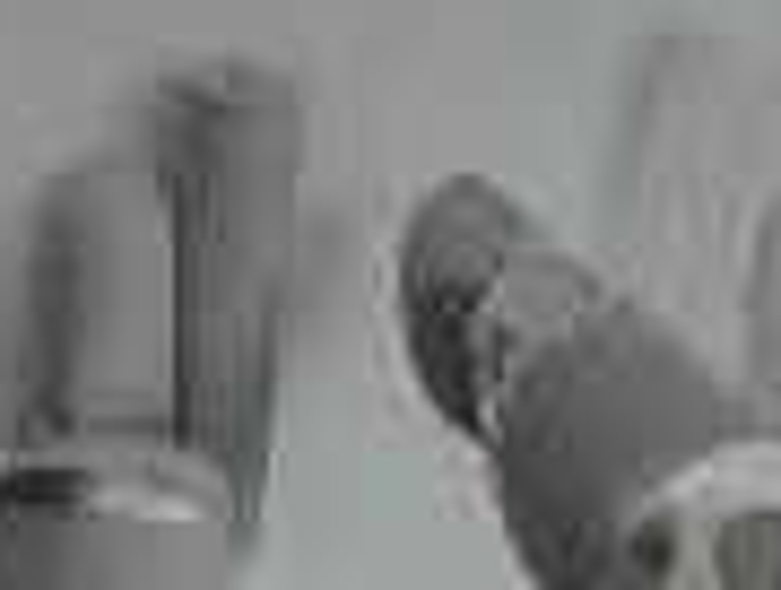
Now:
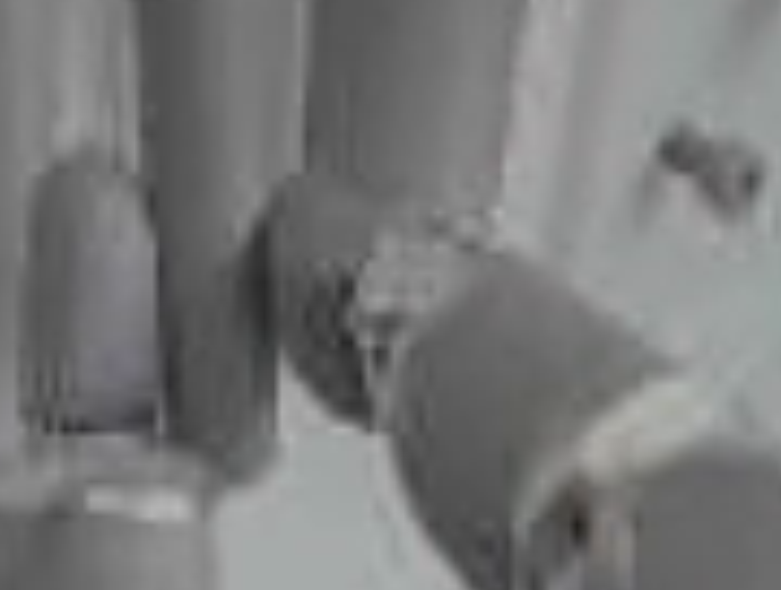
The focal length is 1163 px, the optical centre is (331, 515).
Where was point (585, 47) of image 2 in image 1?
out of view
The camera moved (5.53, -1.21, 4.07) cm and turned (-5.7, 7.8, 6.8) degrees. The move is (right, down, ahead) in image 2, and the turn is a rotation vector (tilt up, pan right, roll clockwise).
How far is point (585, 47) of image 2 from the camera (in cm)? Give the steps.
In image 1: out of view, so can't triangulate
Depth by eye ~ 20.3 cm
